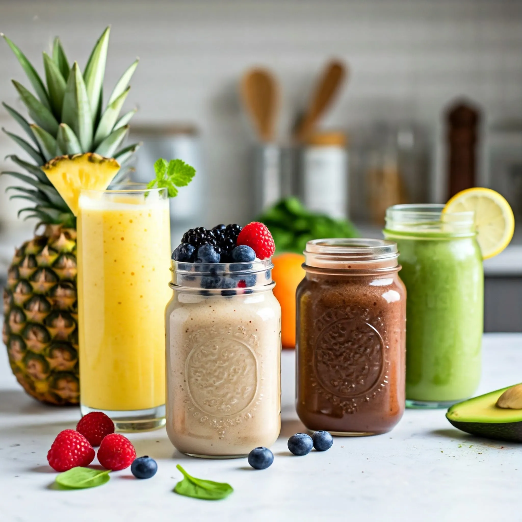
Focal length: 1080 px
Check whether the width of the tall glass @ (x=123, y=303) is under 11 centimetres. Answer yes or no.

yes

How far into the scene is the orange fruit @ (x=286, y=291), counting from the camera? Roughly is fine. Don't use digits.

eighty-eight centimetres

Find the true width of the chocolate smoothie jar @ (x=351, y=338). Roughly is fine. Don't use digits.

seven centimetres

